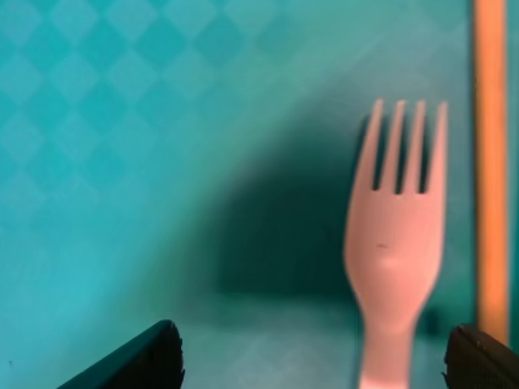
Q1. Quick check: fingertips to the fork, along the approach axis, how far, in centimetres? No need to be exact.
A1. About 2 centimeters.

Q2. Say whether the arm needs to shift left or right to align with the fork.
A2. Right.

Q3. Up or down relative to the camera picture to get the arm pointing at the fork?
A3. Up.

